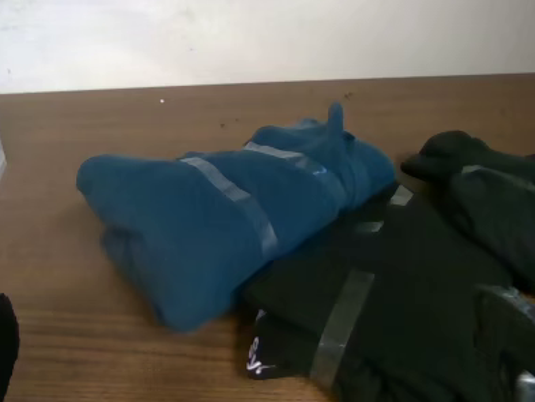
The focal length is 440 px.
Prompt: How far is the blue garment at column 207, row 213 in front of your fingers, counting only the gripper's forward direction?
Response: Approximately 15.4 centimetres.

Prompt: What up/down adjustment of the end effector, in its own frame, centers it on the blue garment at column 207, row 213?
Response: Move 7.0 centimetres down.

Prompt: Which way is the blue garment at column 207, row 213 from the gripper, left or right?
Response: It's left for the blue garment at column 207, row 213.

